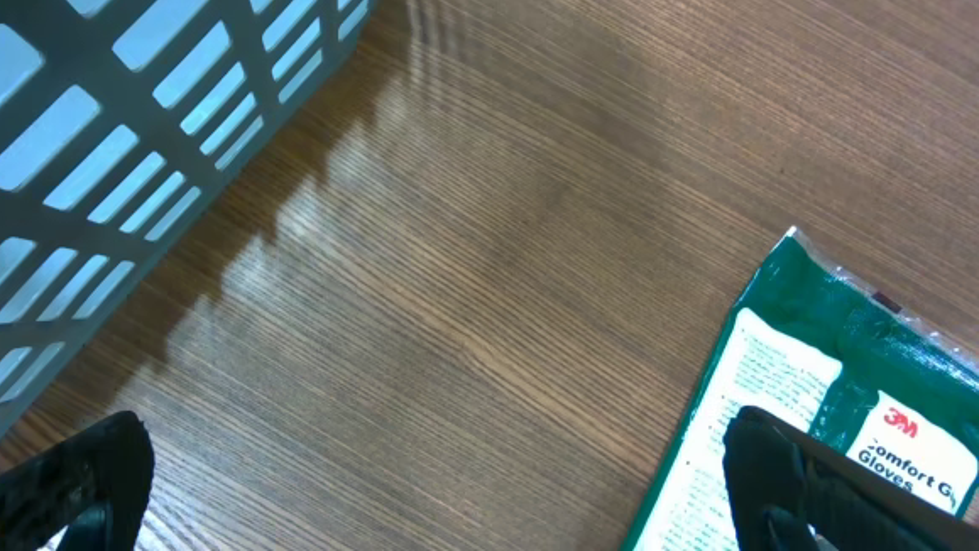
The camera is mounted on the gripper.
Work out how far the gripper fingertips are from the green package at (827, 357). I need it in inches. No need to be exact. Say it as you would aloud. Ten inches.
